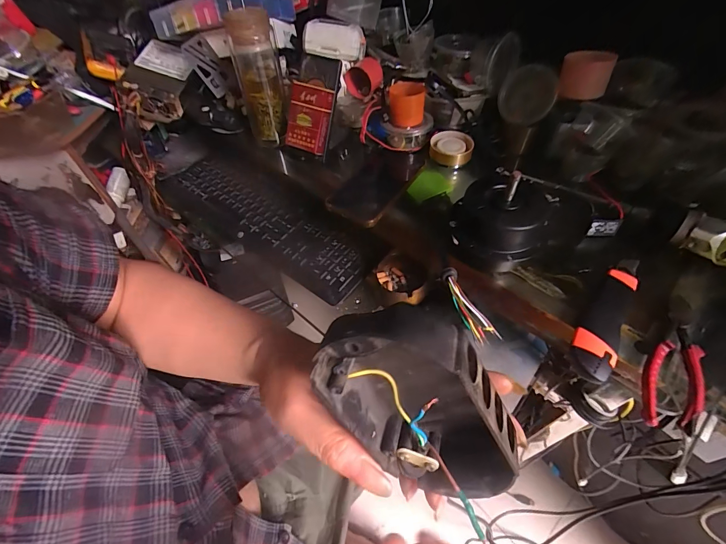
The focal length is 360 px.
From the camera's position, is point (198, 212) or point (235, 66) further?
point (198, 212)

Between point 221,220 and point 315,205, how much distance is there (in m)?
0.181

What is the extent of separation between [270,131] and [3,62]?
44.3cm

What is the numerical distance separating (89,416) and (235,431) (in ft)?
0.737

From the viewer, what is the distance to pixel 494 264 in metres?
0.401

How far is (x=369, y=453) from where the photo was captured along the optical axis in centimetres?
20.0

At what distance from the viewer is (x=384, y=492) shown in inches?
7.77

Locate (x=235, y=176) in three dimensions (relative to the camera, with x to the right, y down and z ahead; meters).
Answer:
(-0.251, -0.188, 0.707)

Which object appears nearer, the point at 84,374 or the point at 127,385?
the point at 84,374

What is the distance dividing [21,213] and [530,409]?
837 millimetres

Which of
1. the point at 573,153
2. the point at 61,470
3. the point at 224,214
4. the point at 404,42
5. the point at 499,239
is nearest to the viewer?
the point at 61,470

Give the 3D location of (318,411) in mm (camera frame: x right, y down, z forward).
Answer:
(-27, 84, 216)

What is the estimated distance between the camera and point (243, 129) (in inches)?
24.38

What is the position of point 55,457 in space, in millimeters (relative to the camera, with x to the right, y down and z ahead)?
(-192, 116, 224)

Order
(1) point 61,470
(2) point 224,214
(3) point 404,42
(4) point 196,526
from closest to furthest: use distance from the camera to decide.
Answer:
1. (1) point 61,470
2. (4) point 196,526
3. (3) point 404,42
4. (2) point 224,214

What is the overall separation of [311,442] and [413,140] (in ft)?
1.556

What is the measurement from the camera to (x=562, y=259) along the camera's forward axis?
48.9 centimetres

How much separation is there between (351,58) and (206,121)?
270mm

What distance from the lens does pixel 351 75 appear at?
0.536m

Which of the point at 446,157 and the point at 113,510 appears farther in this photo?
the point at 446,157

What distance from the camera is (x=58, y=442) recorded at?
0.226 m

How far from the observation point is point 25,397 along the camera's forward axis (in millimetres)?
208

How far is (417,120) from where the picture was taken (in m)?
0.553
